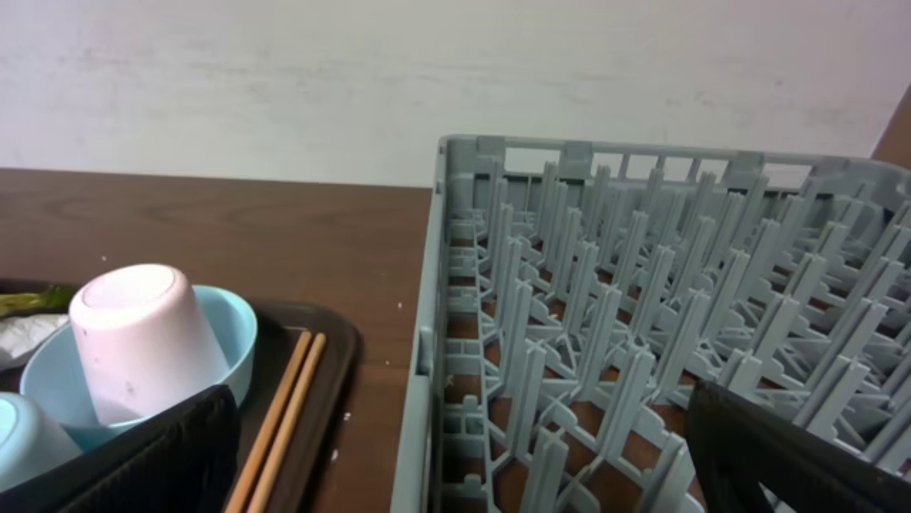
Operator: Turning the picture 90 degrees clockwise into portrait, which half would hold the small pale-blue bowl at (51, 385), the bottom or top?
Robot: top
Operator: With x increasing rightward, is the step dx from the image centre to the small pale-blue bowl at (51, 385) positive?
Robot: no
